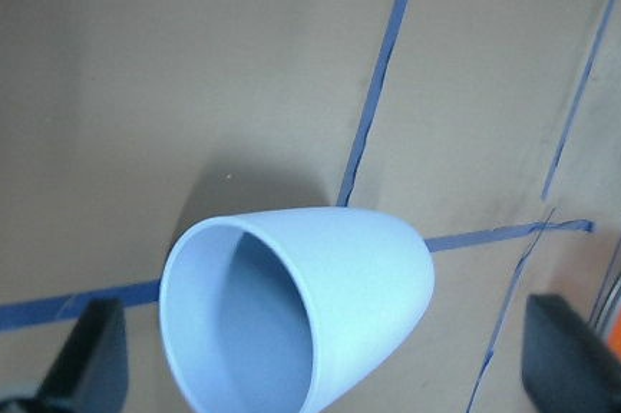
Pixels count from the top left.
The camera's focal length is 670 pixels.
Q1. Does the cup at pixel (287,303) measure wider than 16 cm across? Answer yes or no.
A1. no

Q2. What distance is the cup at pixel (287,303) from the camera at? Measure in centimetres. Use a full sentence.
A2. The cup at pixel (287,303) has a depth from the camera of 30.2 cm.

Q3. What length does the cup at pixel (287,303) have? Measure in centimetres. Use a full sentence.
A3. The longest measurement of the cup at pixel (287,303) is around 11.6 cm.

